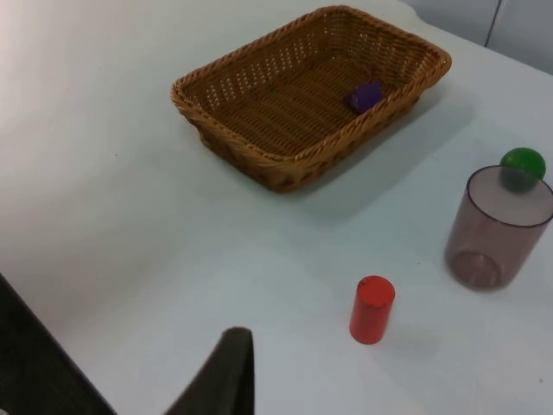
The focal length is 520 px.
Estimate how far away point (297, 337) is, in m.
0.444
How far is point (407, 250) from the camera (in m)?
0.508
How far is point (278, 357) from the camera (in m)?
0.432
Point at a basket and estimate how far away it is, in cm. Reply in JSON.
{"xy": [265, 107], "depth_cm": 64.4}
